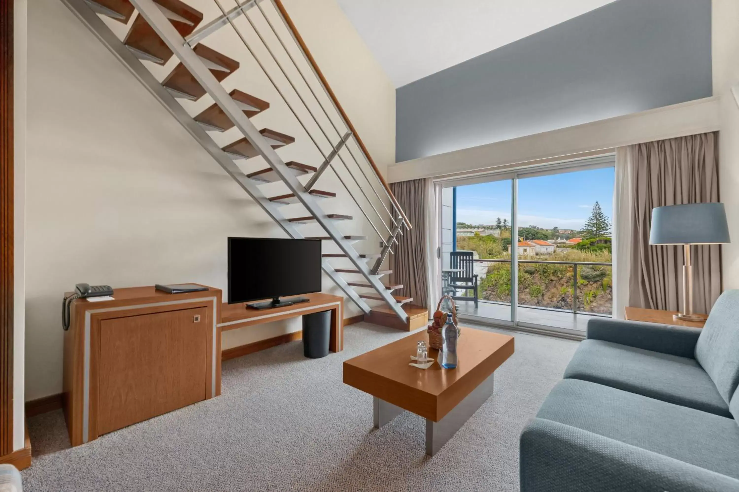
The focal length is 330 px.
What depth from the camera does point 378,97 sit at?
16.2 ft

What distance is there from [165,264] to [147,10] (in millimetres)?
1751

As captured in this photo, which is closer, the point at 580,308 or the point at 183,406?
the point at 183,406

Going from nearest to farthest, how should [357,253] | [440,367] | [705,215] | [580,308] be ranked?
[440,367] < [705,215] < [357,253] < [580,308]

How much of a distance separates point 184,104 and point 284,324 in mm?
2293

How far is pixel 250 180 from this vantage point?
3.12 m

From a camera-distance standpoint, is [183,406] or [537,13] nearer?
[183,406]

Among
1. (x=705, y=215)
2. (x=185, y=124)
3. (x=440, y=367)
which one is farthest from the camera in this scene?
(x=185, y=124)

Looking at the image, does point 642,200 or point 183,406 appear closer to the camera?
point 183,406

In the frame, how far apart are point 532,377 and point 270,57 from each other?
3.92 metres

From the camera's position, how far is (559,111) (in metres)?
3.75

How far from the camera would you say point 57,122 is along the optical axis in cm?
219

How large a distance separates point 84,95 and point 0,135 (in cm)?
103

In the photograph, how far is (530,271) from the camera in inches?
170

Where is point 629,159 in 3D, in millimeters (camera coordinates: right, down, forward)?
(2549, -852, 3223)

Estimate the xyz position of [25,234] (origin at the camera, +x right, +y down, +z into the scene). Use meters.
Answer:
(-2.19, -0.07, 2.10)

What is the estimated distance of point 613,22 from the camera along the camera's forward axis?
136 inches

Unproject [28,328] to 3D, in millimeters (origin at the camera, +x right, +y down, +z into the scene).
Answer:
(-2152, 518, 2072)

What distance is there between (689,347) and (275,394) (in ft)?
8.72

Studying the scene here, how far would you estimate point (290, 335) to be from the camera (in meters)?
3.64

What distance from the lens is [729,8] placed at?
2.45 meters

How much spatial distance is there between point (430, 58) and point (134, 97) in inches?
145

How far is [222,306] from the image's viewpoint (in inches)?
115
